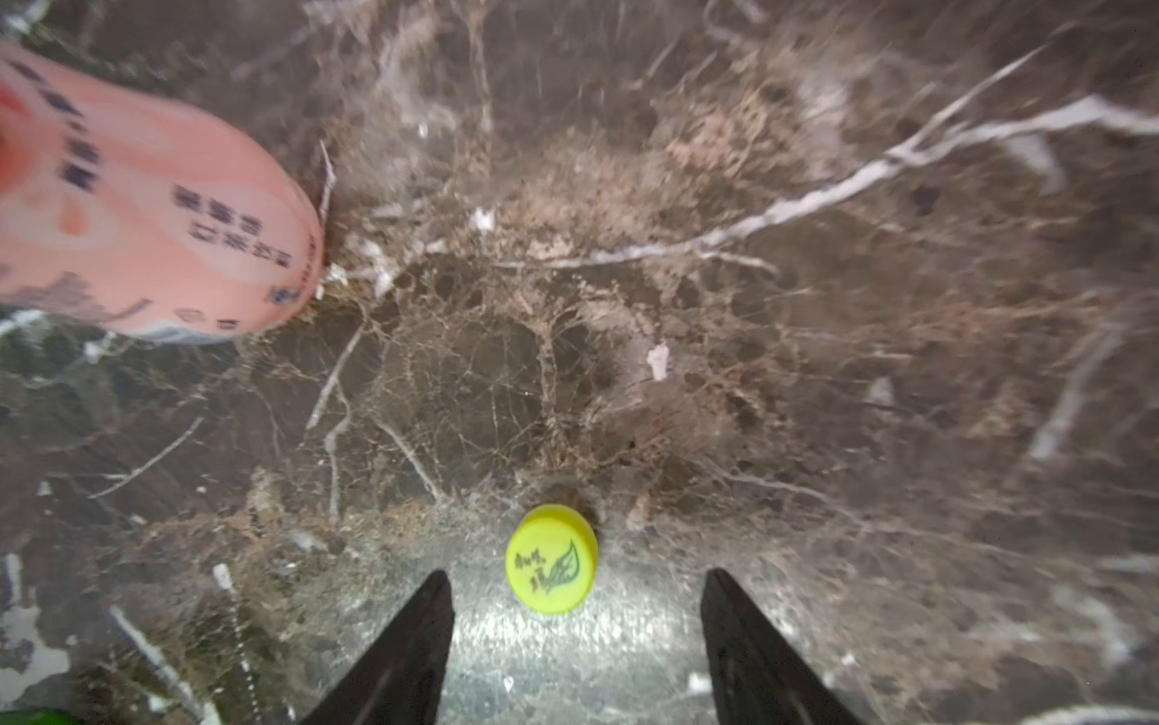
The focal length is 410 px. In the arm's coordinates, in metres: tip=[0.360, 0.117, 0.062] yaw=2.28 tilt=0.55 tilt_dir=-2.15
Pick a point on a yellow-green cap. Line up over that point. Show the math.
Yellow-green cap: at (553, 550)
Where the gripper would land: (597, 537)
Offset right in the picture ~ -0.015 m
Offset up in the picture ~ -0.003 m
Picture right, in the arm's axes = (cos(yaw), sin(yaw)) = (cos(2.28), sin(2.28)) = (-0.651, 0.759)
Picture up, in the arm's axes = (-sin(yaw), cos(yaw)) = (-0.759, -0.651)
Move = offset right * picture right + offset up * picture up = -0.015 * (-0.651, 0.759) + (-0.003) * (-0.759, -0.651) = (0.012, -0.009) m
Target = tip + move = (0.360, 0.117) + (0.012, -0.009) = (0.372, 0.108) m
Distance to move = sqrt(0.012**2 + (-0.009)**2) = 0.015 m
Lined up already (within 0.02 m)? 0.015 < 0.02, so yes
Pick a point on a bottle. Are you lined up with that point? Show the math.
Bottle: at (163, 230)
Where the gripper would land: (597, 537)
Offset right in the picture ~ -0.102 m
Offset up in the picture ~ 0.081 m
Picture right, in the arm's axes = (cos(yaw), sin(yaw)) = (cos(2.28), sin(2.28)) = (-0.651, 0.759)
Picture up, in the arm's axes = (-sin(yaw), cos(yaw)) = (-0.759, -0.651)
Move = offset right * picture right + offset up * picture up = -0.102 * (-0.651, 0.759) + 0.081 * (-0.759, -0.651) = (0.005, -0.130) m
Target = tip + move = (0.360, 0.117) + (0.005, -0.130) = (0.365, -0.013) m
Distance to move = sqrt(0.005**2 + (-0.130)**2) = 0.130 m
Lined up (within 0.02 m)? 0.130 >= 0.02, so no
